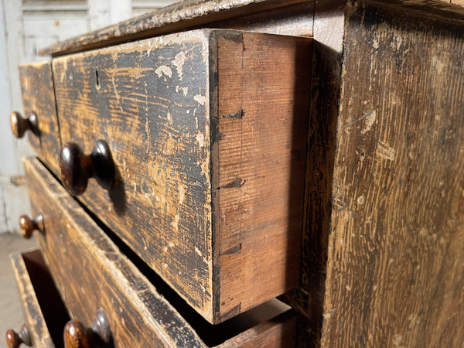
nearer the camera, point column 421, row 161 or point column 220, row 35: point column 220, row 35
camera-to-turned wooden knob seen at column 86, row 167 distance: 0.402 m
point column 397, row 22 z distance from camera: 0.305 m
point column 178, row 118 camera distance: 0.292 m
